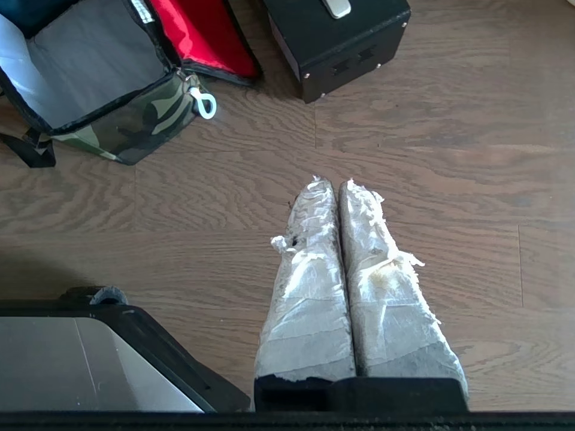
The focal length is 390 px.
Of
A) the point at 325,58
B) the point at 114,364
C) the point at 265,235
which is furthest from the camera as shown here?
the point at 265,235

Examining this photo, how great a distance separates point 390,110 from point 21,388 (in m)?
0.607

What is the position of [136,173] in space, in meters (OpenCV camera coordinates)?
(-0.254, -0.071, 0.659)

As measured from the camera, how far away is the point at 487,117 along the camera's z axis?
615 mm

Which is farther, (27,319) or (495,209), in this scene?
(495,209)

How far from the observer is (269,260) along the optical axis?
0.624 meters

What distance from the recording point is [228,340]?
0.625 meters

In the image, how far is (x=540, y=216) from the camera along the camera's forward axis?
23.33 inches

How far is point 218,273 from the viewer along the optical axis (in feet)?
2.067

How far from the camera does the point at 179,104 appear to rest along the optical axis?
1.842 ft

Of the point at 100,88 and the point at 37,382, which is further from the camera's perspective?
the point at 100,88

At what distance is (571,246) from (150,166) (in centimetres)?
69.0

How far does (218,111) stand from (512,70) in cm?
48.8

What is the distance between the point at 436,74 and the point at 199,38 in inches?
14.88

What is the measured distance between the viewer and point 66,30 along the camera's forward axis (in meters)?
0.683

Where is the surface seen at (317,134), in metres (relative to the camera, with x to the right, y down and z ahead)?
(0.048, -0.133, 0.638)

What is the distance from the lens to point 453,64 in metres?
0.628

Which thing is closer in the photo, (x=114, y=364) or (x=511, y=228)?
(x=114, y=364)

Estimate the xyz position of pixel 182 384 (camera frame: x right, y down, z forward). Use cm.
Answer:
(-10.9, 17.4, 40.0)

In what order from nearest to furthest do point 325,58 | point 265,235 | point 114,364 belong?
point 114,364 → point 325,58 → point 265,235

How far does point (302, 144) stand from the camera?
639mm

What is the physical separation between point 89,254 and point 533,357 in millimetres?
728

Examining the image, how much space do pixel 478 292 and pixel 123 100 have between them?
57.8 centimetres
